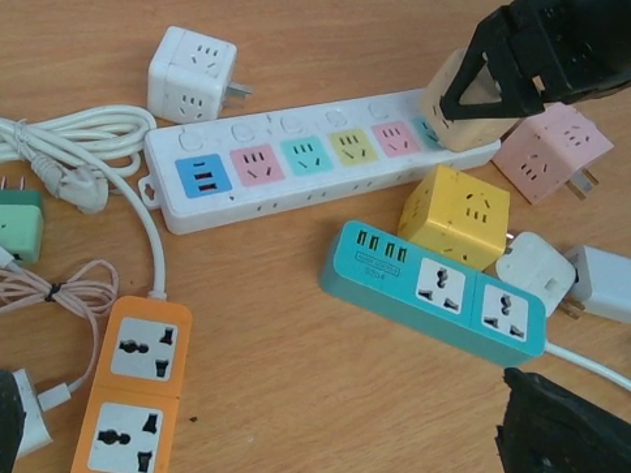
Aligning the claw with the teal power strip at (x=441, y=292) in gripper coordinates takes 0.126m right and 0.129m down.
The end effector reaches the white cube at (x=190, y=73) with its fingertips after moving 0.053m left, 0.004m up and 0.316m forward.
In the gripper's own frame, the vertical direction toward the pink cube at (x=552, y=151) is down.
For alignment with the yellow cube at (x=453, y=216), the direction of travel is right.
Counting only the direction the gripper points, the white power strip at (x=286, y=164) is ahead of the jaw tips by 0.295m.
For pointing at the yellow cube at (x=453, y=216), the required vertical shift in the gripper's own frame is down.
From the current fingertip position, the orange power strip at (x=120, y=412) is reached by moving 0.075m left, 0.143m down and 0.130m forward.
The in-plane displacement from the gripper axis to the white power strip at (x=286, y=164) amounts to 0.019m right and 0.060m down.
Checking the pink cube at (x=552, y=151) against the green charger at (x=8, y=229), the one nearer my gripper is the green charger.
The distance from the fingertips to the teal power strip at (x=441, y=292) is 0.291m.
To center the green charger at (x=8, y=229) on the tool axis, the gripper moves 0.159m left and 0.074m down.
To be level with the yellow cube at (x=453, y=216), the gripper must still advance 0.250m.
